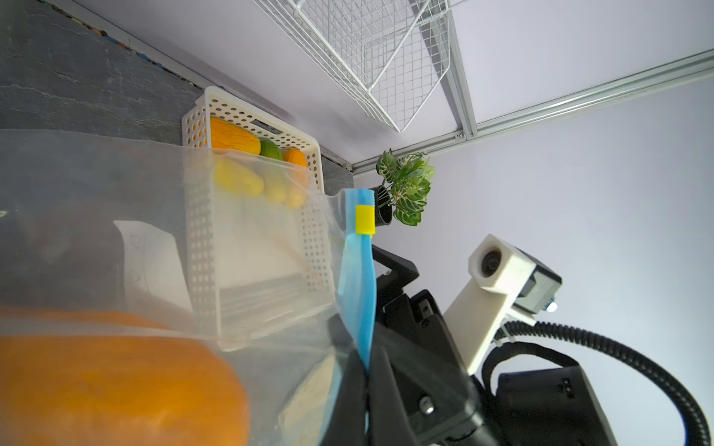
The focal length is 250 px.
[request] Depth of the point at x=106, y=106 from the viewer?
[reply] The point at x=106, y=106 sits about 0.313 m away.
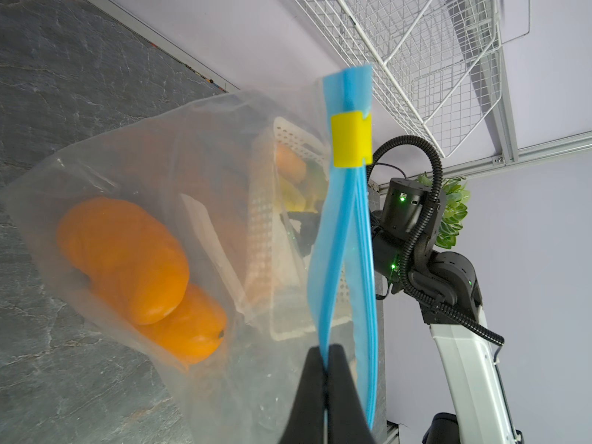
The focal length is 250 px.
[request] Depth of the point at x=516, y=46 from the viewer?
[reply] The point at x=516, y=46 sits about 0.361 m away.
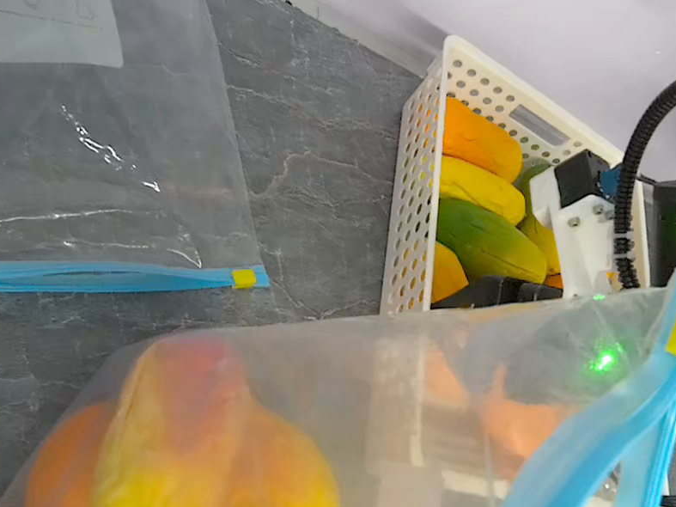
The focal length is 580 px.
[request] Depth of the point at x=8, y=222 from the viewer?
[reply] The point at x=8, y=222 sits about 0.374 m away.
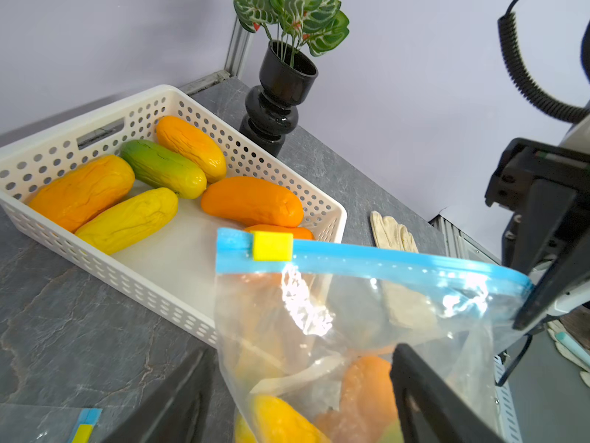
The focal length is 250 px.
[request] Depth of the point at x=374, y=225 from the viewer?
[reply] The point at x=374, y=225 sits about 0.555 m away.
